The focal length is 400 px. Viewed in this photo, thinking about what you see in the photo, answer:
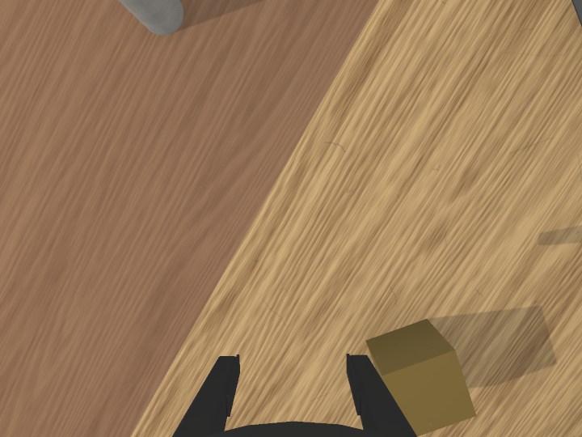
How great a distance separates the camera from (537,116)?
0.711 feet

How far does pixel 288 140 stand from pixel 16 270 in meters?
0.689

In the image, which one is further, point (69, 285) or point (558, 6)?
point (69, 285)

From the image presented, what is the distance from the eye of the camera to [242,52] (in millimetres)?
844

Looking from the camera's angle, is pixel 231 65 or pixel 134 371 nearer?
pixel 231 65

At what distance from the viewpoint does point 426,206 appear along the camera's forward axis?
0.223 metres

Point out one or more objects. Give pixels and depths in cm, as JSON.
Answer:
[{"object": "cube", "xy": [423, 376], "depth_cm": 19.7}]

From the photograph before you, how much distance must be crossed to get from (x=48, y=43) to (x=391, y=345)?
3.092 ft

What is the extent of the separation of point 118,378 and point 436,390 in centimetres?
94.5

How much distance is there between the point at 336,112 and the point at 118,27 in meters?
0.805

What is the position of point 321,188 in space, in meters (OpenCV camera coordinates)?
(0.017, -0.016, 0.220)

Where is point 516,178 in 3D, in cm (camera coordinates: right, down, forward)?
(12.7, -2.2, 22.2)

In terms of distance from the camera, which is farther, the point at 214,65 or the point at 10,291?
the point at 10,291

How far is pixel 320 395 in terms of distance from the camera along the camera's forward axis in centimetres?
23.9

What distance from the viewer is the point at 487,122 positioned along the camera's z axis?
217 millimetres

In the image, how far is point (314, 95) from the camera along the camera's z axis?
0.862 meters

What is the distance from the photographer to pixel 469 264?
0.751ft

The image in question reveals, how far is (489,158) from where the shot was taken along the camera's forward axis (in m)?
0.220
